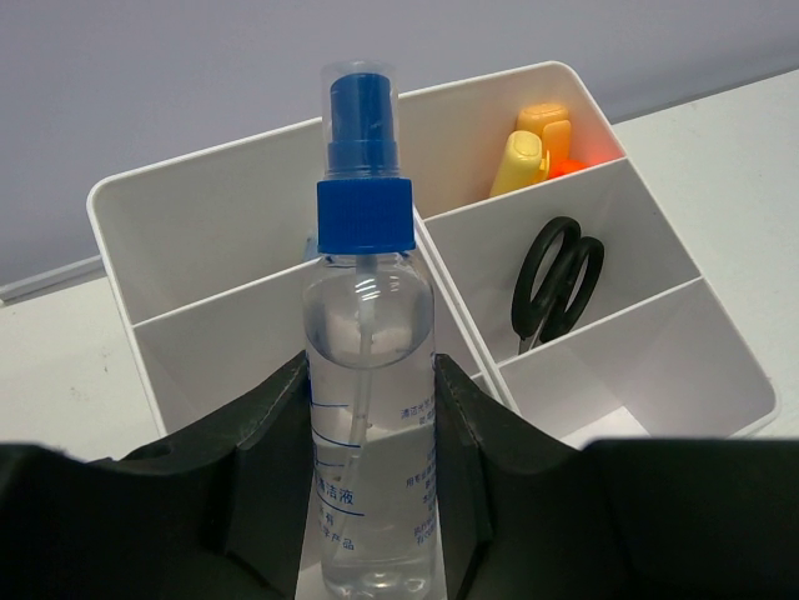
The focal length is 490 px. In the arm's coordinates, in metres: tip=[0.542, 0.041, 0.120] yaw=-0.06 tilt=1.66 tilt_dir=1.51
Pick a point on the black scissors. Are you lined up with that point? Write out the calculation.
Black scissors: pixel (544, 318)
Spot straight below the gripper: (376, 363)
Gap right in the picture ~ 0.069 m
Gap up in the picture ~ 0.053 m
Picture right, in the arm's axes = (cos(yaw), sin(yaw)) = (cos(-0.06), sin(-0.06)) = (0.998, -0.060)
Picture up, in the arm's axes = (-sin(yaw), cos(yaw)) = (0.060, 0.998)
Move = gap right * picture right + gap up * picture up = 0.069 * (0.998, -0.060) + 0.053 * (0.060, 0.998) = (0.072, 0.049) m
Goal = tip + move = (0.542, 0.041) + (0.072, 0.049) = (0.614, 0.090) m
Distance to move = sqrt(0.072**2 + 0.049**2) = 0.087 m
Lined up (within 0.02 m)? 0.087 >= 0.02, so no
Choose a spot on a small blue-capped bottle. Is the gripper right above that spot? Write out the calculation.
Small blue-capped bottle: pixel (367, 299)
Spot straight below the gripper: (376, 363)
Gap right in the picture ~ 0.002 m
Gap up in the picture ~ -0.016 m, ignoring height (the point only appears above the landing spot because of the viewpoint)
Picture right, in the arm's axes = (cos(yaw), sin(yaw)) = (cos(-0.06), sin(-0.06)) = (0.998, -0.060)
Picture up, in the arm's axes = (-sin(yaw), cos(yaw)) = (0.060, 0.998)
Move = gap right * picture right + gap up * picture up = 0.002 * (0.998, -0.060) + (-0.016) * (0.060, 0.998) = (0.001, -0.016) m
Goal = tip + move = (0.542, 0.041) + (0.001, -0.016) = (0.543, 0.025) m
Distance to move = sqrt(0.001**2 + (-0.016)**2) = 0.016 m
Lined up (within 0.02 m)? 0.016 < 0.02, so yes
